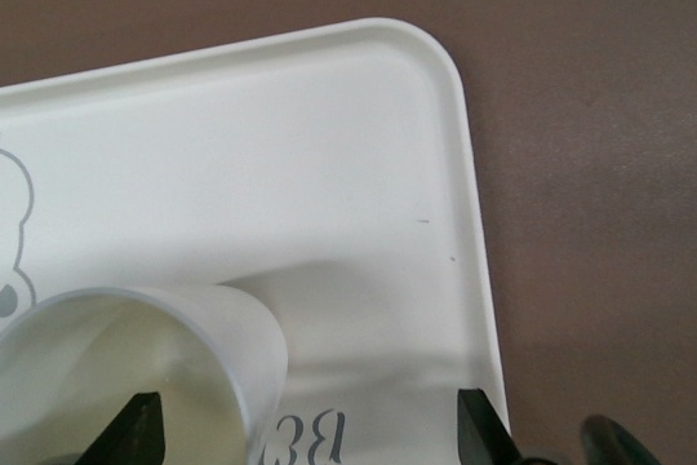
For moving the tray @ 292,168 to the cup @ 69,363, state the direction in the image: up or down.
down
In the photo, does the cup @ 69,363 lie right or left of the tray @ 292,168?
left
